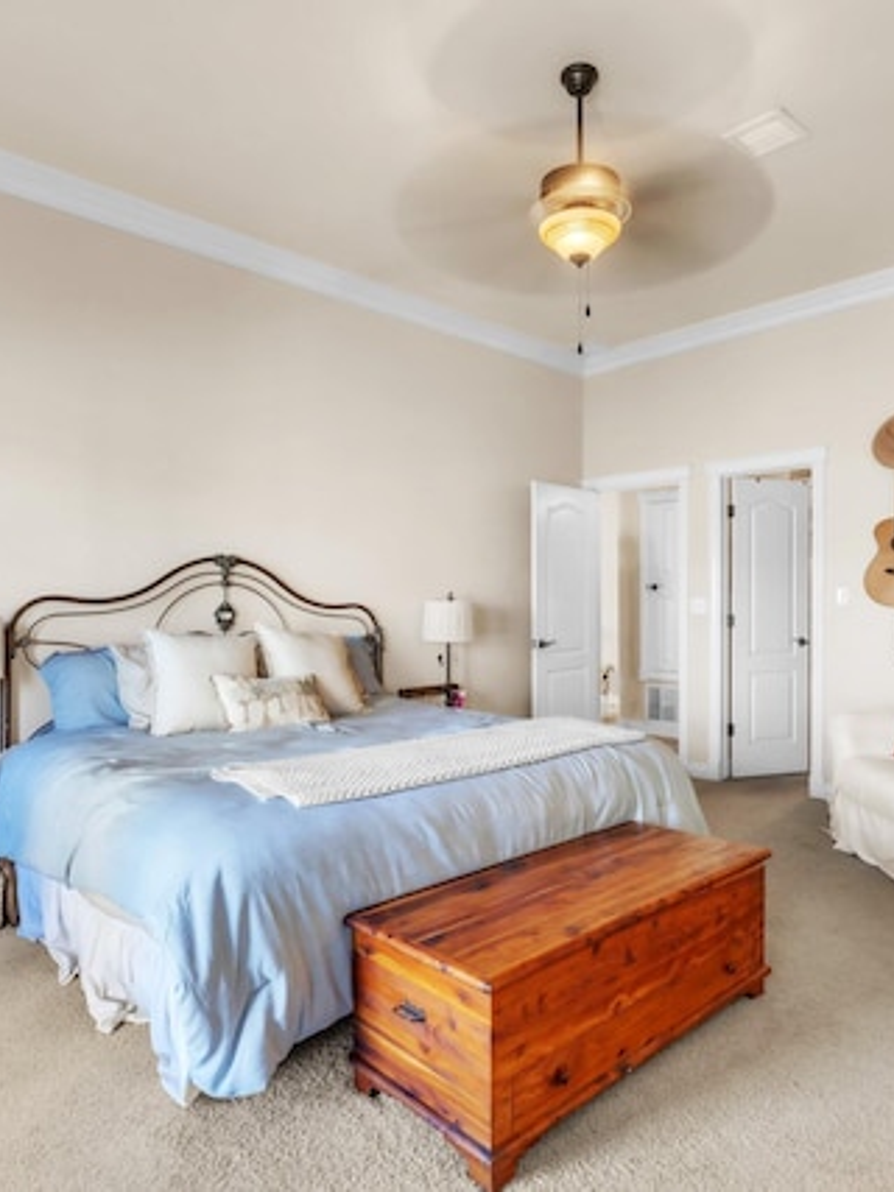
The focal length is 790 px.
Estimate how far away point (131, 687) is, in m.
3.24
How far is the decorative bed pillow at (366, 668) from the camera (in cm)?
416.6
